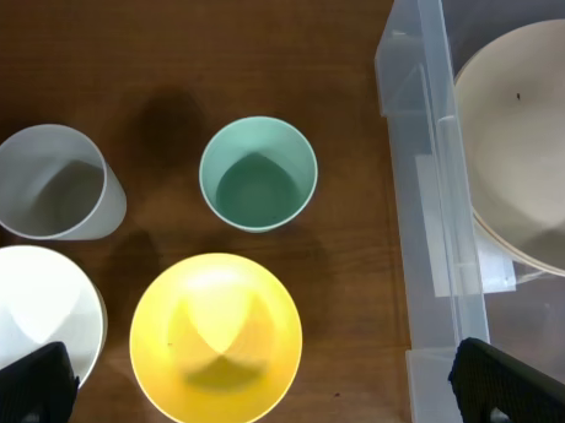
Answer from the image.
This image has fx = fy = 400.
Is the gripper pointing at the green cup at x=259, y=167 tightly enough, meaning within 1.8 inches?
Yes.

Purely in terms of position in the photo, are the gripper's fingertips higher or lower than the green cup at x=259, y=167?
Lower.

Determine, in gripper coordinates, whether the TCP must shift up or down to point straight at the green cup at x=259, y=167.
Down.

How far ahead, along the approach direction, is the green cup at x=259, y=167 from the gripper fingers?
~25.2 centimetres.

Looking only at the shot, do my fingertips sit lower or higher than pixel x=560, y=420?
Higher.

